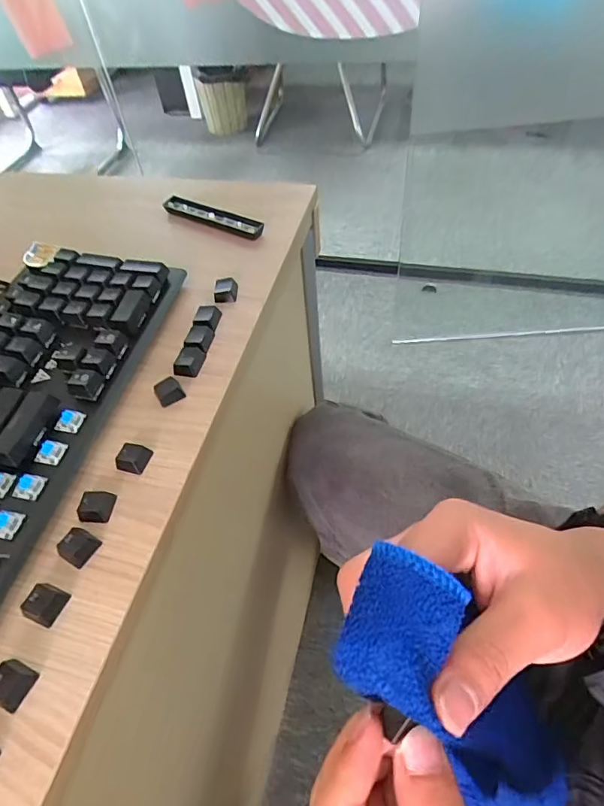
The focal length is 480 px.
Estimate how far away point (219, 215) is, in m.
0.462
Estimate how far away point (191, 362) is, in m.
0.342
